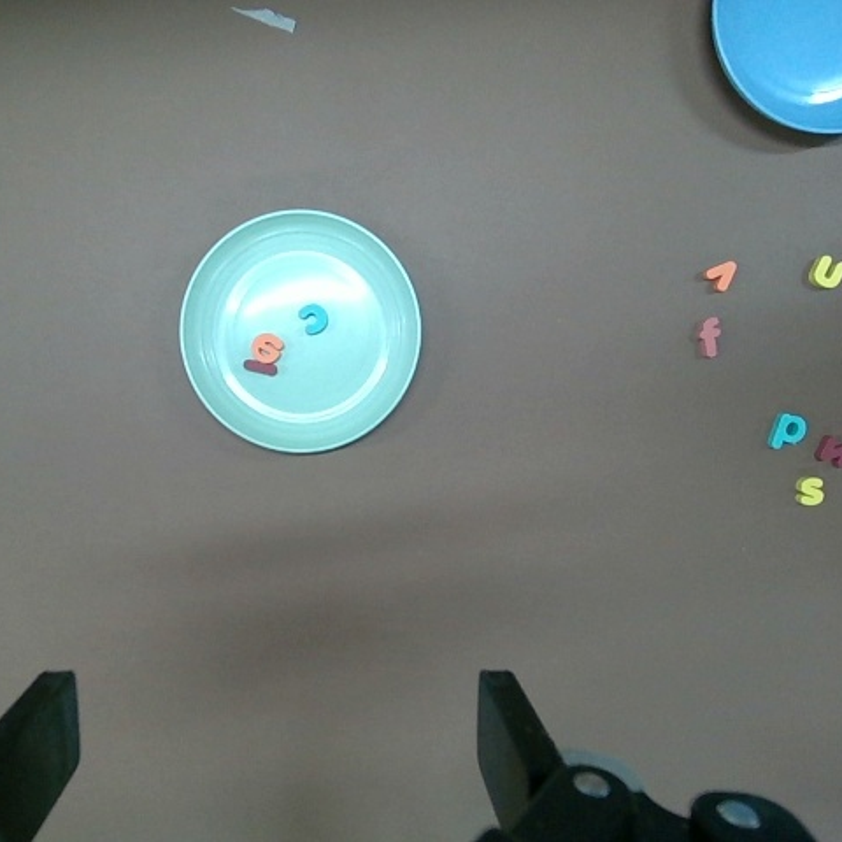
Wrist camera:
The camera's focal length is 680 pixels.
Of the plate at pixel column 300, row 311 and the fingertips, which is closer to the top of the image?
the plate at pixel column 300, row 311

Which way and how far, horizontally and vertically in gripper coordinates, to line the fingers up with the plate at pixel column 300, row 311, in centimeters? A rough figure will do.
left 1, up 12

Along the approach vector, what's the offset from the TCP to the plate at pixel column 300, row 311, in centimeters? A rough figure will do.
42

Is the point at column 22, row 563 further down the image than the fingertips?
no

